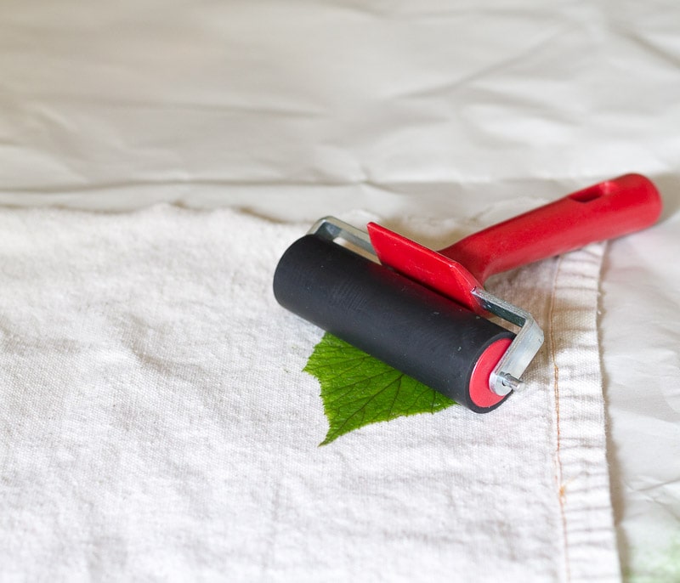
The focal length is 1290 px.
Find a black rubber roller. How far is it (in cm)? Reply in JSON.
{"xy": [393, 319], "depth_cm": 47.8}
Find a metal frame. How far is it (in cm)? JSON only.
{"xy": [486, 302], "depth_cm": 48.0}
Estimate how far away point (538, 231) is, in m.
0.53
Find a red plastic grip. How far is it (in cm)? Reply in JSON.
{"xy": [561, 227], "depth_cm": 53.0}
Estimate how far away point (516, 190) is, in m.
0.62
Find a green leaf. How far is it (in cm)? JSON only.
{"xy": [365, 388], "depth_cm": 49.1}
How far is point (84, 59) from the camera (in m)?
0.71
